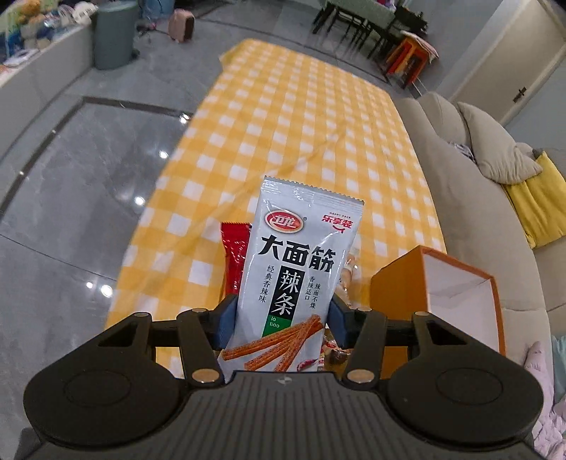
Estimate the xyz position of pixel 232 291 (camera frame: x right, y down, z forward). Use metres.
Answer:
(-0.058, 0.062, 0.294)

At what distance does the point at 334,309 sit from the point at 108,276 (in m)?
0.715

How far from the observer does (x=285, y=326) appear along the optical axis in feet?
0.409

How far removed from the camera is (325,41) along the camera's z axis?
2374 mm

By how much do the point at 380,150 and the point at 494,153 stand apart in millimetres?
737

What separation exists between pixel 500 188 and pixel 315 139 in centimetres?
96.8

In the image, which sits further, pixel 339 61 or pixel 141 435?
pixel 339 61

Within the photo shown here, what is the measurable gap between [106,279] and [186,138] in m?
0.475

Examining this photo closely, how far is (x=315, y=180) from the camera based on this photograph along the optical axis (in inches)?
18.08

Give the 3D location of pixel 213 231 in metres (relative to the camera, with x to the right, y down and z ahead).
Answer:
(-0.092, -0.006, 0.342)

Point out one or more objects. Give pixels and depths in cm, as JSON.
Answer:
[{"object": "open orange box", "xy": [400, 283], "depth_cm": 32.0}, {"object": "white spicy-strip packet", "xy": [301, 262], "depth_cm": 12.2}, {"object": "red wrapper", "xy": [235, 258], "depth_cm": 29.9}, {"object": "yellow checked tablecloth", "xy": [301, 117], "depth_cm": 55.2}]

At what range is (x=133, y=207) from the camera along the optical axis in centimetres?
73.3

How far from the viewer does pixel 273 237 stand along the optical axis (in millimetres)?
121

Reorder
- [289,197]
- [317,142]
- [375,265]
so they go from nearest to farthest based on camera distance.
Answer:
[289,197] → [375,265] → [317,142]

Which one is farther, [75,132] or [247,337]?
[75,132]

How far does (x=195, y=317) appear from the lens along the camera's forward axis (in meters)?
0.094

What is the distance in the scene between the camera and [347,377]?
0.060 m

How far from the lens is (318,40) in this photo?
227.8 centimetres
